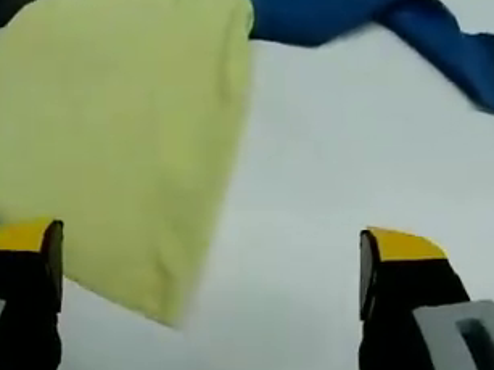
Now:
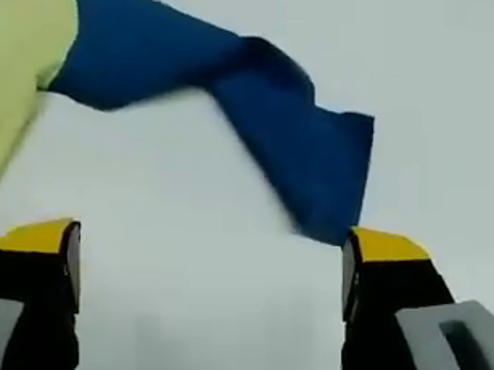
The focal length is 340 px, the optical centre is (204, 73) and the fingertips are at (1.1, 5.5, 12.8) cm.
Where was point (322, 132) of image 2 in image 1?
[472, 48]
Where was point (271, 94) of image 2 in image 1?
[429, 23]
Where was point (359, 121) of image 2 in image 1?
[490, 39]
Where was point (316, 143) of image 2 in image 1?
[471, 54]
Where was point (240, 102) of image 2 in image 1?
[413, 30]
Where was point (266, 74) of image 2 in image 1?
[422, 10]
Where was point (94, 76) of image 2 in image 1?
[290, 22]
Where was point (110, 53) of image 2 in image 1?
[292, 3]
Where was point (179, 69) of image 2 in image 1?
[363, 10]
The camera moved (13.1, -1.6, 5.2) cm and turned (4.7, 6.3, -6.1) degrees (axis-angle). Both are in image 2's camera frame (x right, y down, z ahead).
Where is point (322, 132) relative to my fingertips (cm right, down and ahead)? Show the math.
Match in image 1: (472, 48)
Lens distortion: too large to triangulate
Depth by eye ≈ 19.6 cm
Right of the camera ≈ 7.2 cm
Down from the camera ≈ 3.6 cm
From the fingertips = (right, down, depth) - fingertips = (7.2, 3.6, 19.6) - (1.1, 5.5, 12.8) = (6.1, -1.9, 6.8) cm
Between the fingers? no
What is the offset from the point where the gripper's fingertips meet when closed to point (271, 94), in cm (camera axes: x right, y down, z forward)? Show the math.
Match in image 1: (429, 23)
Lens distortion: too large to triangulate
Depth by eye ≈ 22.2 cm
Right of the camera = (x - centre x) × depth / focal length = (271 - 204) × 22.2 / 340 = 4.4 cm
Down from the camera = (y - centre y) × depth / focal length = (94 - 73) × 22.2 / 340 = 1.4 cm
From the fingertips = (right, down, depth) - fingertips = (4.4, 1.4, 22.2) - (1.1, 5.5, 12.8) = (3.3, -4.1, 9.4) cm
Between the fingers? no
